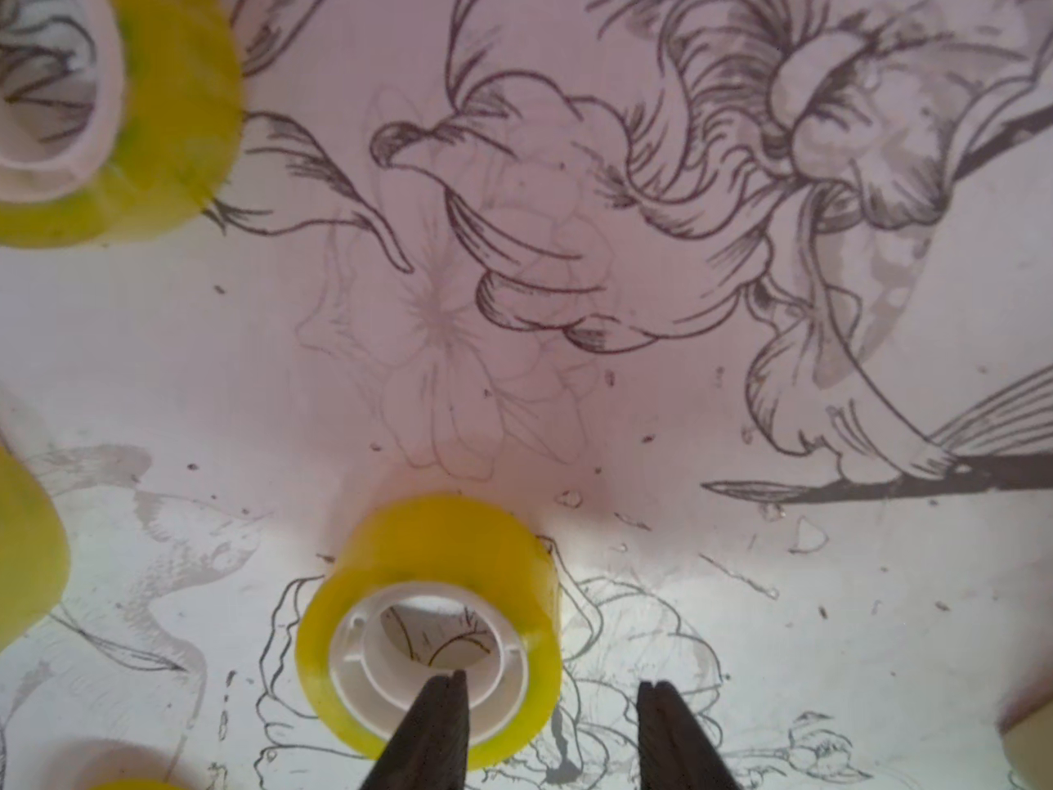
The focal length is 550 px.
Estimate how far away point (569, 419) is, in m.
0.10
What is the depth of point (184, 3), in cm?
7.6
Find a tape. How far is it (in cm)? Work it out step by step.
Pixel: (442, 552)
Edges: (304, 614), (559, 643)
Size in pixels = √((559 − 304)² + (643 − 614)²) = 257 px
True size ≈ 4.4 cm
Distance = focal length × true size ÷ size in pixels = 550 × 4.4 ÷ 257 = 9.4 cm
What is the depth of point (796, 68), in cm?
8.4
